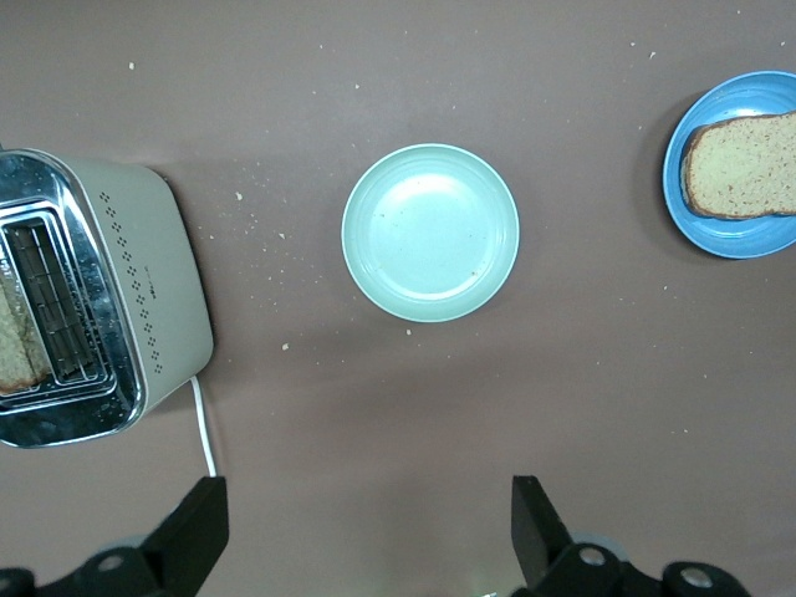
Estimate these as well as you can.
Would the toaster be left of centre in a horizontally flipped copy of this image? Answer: No.
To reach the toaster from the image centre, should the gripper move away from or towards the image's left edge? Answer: Towards.
